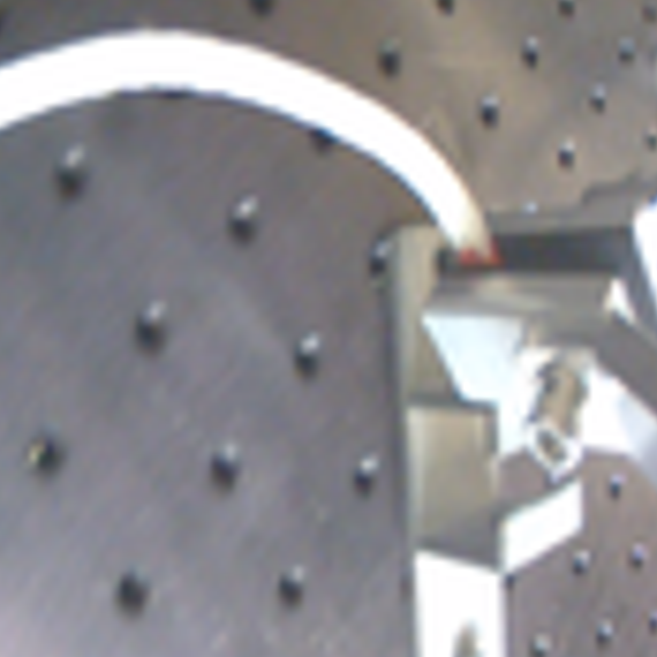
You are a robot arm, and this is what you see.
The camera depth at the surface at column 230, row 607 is 14.5 centimetres.
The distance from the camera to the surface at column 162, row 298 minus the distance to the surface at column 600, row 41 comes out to -9.4 centimetres.
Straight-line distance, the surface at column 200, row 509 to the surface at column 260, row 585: 1.8 centimetres.
